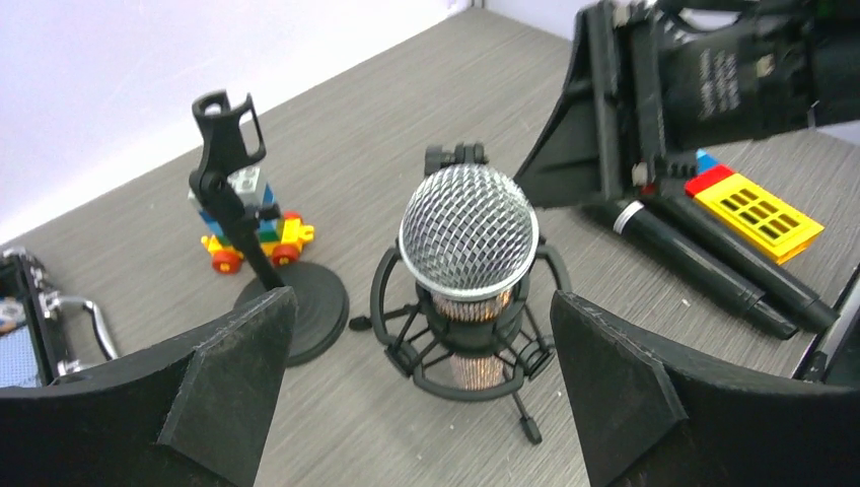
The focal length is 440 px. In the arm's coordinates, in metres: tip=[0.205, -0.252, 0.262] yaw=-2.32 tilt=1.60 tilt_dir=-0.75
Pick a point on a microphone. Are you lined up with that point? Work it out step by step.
Microphone: at (470, 248)
Going straight down, the gripper lands at: (447, 483)
Error right in the picture ≈ 0.017 m
Error up in the picture ≈ 0.014 m
Picture right, in the arm's axes = (cos(yaw), sin(yaw)) = (cos(-2.32), sin(-2.32)) = (-0.681, -0.732)
Picture up, in the arm's axes = (-sin(yaw), cos(yaw)) = (0.732, -0.681)
Move = error right * picture right + error up * picture up = 0.017 * (-0.681, -0.732) + 0.014 * (0.732, -0.681) = (-0.001, -0.022) m
Goal = tip + move = (0.205, -0.252) + (-0.001, -0.022) = (0.204, -0.274) m
Length of the move = sqrt((-0.001)^2 + (-0.022)^2) = 0.022 m
Lined up (within 0.02 m)? 0.022 >= 0.02, so no
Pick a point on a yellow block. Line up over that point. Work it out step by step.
Yellow block: at (775, 227)
Going straight down, the gripper lands at: (447, 483)
Error right in the picture ≈ 0.325 m
Error up in the picture ≈ 0.204 m
Picture right, in the arm's axes = (cos(yaw), sin(yaw)) = (cos(-2.32), sin(-2.32)) = (-0.681, -0.732)
Picture up, in the arm's axes = (-sin(yaw), cos(yaw)) = (0.732, -0.681)
Move = error right * picture right + error up * picture up = 0.325 * (-0.681, -0.732) + 0.204 * (0.732, -0.681) = (-0.072, -0.377) m
Goal = tip + move = (0.205, -0.252) + (-0.072, -0.377) = (0.133, -0.629) m
Length of the move = sqrt((-0.072)^2 + (-0.377)^2) = 0.384 m
Lined up before the move (within 0.02 m)? 0.384 >= 0.02, so no
